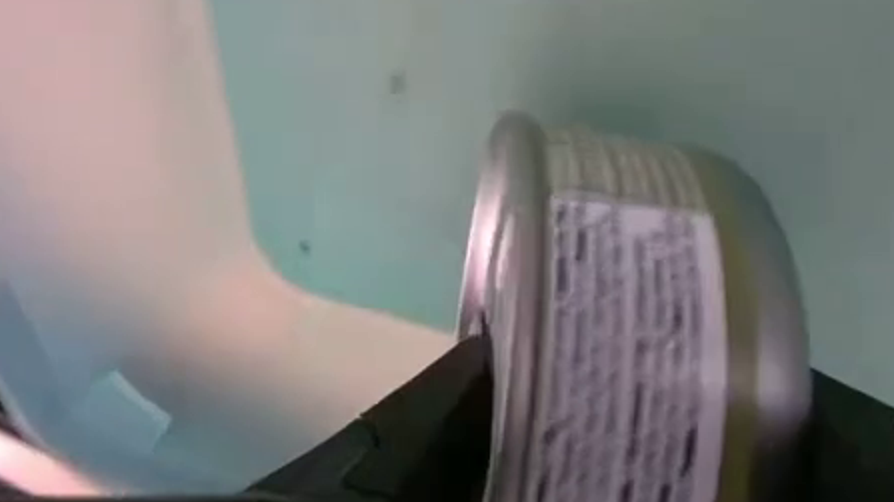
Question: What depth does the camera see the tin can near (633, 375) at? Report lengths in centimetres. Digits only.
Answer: 7.6

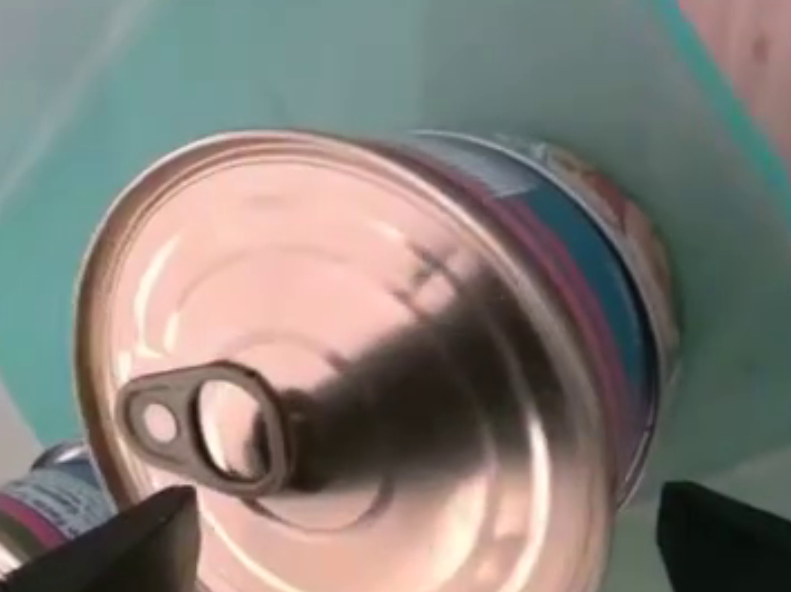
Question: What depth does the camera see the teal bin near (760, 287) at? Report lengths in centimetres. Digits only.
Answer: 13.7

